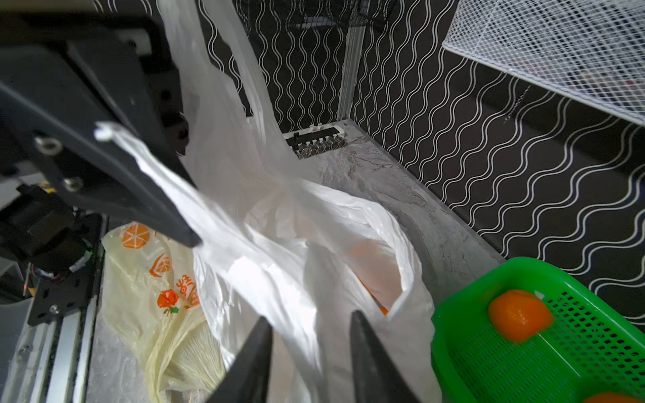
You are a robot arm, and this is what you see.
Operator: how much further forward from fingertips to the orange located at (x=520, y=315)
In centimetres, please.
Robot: 16.4 centimetres.
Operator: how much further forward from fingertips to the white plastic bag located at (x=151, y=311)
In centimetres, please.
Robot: 16.5 centimetres.
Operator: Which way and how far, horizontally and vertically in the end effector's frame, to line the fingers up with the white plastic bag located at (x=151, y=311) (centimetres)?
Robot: Left: 24.3 centimetres, down: 20.5 centimetres.
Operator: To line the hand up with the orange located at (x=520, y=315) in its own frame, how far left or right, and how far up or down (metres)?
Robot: Right: 0.304 metres, down: 0.205 metres.
